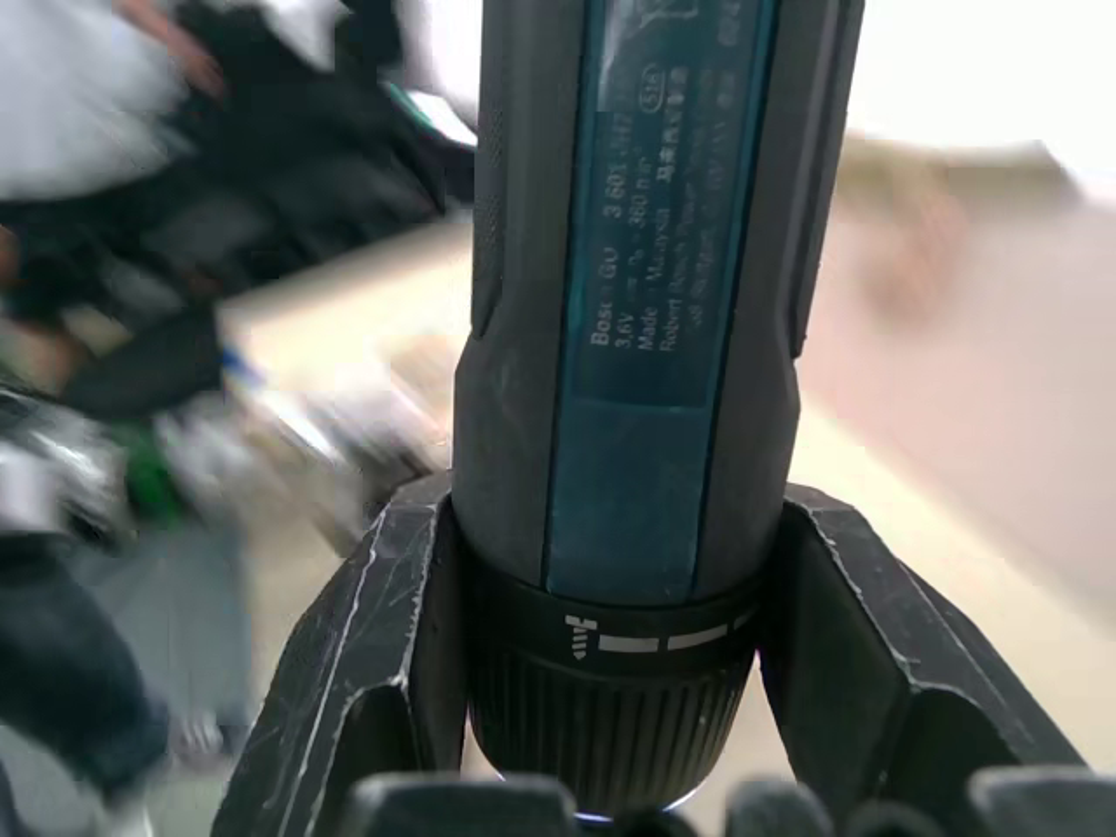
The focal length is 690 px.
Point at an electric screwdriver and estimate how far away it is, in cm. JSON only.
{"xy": [660, 135], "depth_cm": 5.6}
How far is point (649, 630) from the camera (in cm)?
6.9
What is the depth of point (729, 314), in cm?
6.1
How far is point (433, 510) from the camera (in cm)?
7.6
